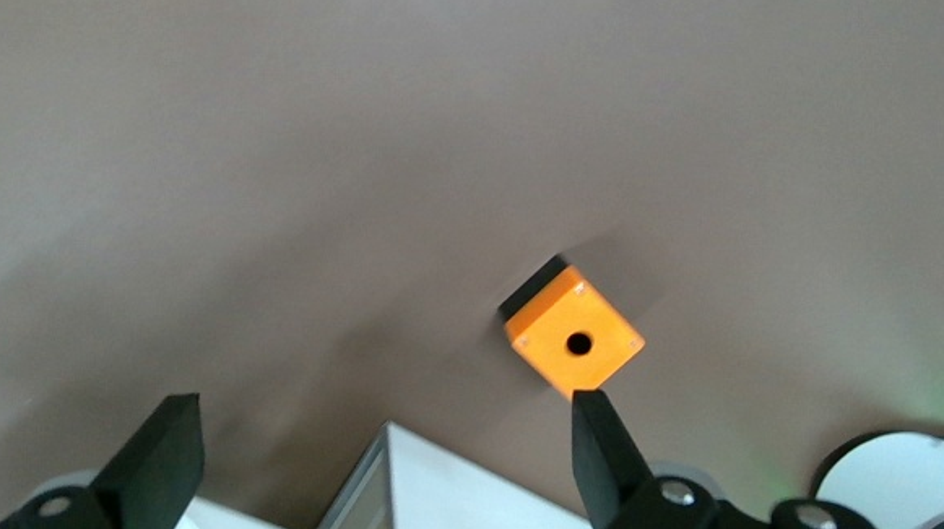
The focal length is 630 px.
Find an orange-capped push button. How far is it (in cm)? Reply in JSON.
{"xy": [562, 326], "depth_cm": 47.3}
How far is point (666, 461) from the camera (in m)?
0.581
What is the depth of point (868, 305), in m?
0.560
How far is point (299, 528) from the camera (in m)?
0.568
